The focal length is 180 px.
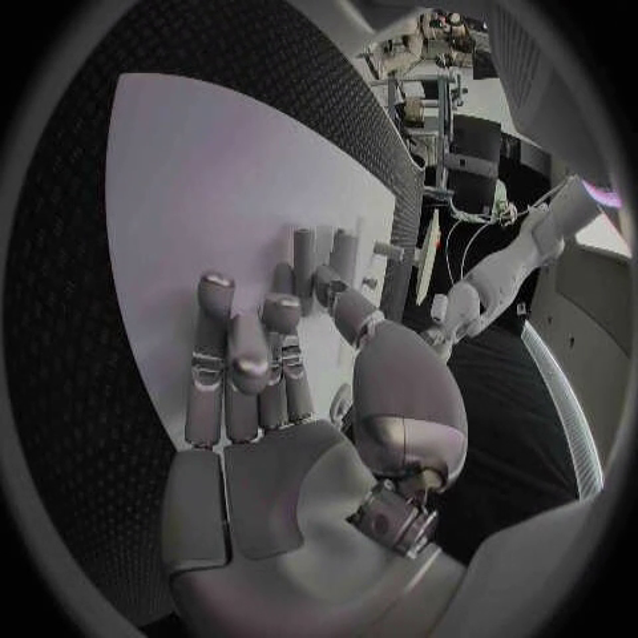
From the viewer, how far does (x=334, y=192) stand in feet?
0.516

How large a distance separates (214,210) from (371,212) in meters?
0.210

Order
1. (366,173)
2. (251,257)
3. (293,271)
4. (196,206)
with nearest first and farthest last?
(196,206) → (251,257) → (293,271) → (366,173)

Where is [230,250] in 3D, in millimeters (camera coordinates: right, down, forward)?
(-51, -33, 99)

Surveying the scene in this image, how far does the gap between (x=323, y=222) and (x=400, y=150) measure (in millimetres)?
295

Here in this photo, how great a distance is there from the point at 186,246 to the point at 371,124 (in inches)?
10.02

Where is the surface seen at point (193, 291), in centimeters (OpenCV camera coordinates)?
(-6.9, -1.2, 8.7)

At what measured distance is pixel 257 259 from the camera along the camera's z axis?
0.378ft

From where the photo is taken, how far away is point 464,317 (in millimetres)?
321

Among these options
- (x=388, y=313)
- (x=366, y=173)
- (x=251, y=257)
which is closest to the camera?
(x=251, y=257)

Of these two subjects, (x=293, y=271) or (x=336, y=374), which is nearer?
(x=293, y=271)

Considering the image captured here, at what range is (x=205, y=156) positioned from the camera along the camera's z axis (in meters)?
0.070

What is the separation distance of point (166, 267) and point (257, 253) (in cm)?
5.8

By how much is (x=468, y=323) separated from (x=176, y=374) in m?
0.495

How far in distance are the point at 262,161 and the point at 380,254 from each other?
19.9 centimetres

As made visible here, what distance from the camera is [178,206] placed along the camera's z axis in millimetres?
68

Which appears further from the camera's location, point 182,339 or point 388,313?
point 388,313

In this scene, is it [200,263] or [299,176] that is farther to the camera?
[299,176]

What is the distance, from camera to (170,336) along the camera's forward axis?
0.267 feet

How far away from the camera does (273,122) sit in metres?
0.091

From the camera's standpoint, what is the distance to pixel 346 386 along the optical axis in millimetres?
312

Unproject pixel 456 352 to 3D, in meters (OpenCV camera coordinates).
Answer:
(1.412, 0.276, 1.440)

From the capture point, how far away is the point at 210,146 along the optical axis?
70mm
